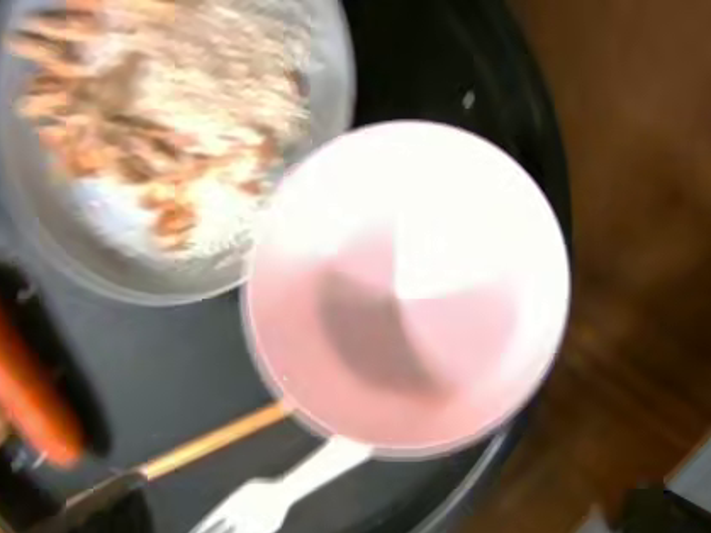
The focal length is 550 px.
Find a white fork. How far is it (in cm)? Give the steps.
Pixel: (267, 508)
Edges: (259, 477), (287, 513)
Apparent size = √((287 − 259)² + (513 − 477)²) = 46 px
Actual size ≈ 2.2 cm
Distance from the camera = focal length × actual size / apparent size = 550 × 2.2 / 46 = 26.3 cm
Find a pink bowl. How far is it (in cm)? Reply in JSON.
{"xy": [409, 289], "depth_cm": 24.4}
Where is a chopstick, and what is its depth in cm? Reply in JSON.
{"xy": [206, 447], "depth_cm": 28.0}
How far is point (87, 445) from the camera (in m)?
0.30
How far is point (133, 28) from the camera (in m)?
0.26
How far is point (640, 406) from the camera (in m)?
0.23
